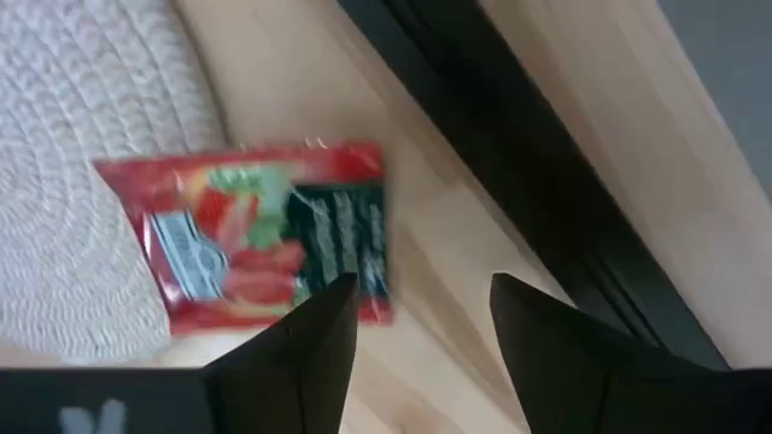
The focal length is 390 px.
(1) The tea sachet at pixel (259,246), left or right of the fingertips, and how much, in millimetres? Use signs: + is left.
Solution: 47
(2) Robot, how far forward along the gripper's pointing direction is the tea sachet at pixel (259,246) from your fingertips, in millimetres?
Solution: 6
